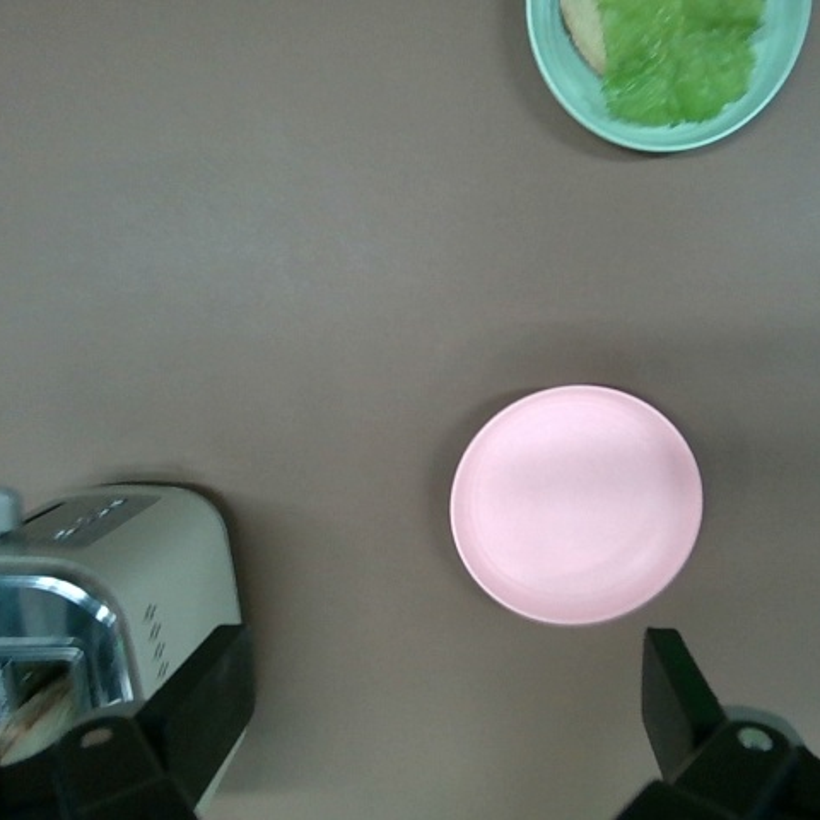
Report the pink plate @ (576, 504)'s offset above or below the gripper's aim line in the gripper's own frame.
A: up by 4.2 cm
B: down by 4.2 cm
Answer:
B: down by 4.2 cm
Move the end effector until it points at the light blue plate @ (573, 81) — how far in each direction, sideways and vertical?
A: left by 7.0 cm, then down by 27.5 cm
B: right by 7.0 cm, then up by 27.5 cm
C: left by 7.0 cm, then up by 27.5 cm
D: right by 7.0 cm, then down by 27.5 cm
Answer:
B: right by 7.0 cm, then up by 27.5 cm
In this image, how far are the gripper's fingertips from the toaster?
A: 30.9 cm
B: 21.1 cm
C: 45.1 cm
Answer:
A: 30.9 cm
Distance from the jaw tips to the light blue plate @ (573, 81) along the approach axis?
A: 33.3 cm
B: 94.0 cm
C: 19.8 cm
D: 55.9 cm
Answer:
A: 33.3 cm
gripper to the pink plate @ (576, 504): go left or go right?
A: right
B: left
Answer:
A: right
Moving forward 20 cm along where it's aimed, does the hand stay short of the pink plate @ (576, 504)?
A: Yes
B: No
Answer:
A: Yes
